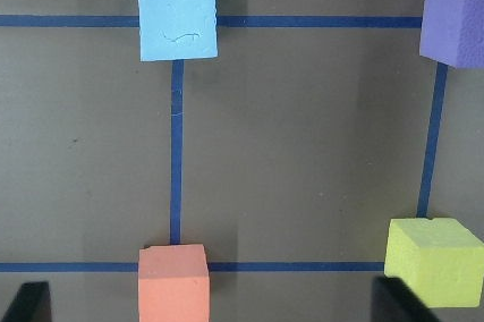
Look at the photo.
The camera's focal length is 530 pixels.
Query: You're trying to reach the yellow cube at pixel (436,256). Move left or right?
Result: right
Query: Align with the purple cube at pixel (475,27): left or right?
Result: right
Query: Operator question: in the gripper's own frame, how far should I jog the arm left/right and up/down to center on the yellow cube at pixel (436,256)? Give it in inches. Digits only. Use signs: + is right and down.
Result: [8.6, 4.3]
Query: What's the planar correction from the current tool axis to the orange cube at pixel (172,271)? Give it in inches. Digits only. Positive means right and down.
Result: [-0.4, 4.9]
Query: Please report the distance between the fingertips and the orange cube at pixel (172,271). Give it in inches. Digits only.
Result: 12.5
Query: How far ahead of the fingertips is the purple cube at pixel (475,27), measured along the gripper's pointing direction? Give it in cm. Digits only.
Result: 25.4
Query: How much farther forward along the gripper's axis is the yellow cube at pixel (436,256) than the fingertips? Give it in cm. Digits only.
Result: 28.3
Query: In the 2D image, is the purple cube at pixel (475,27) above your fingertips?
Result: yes
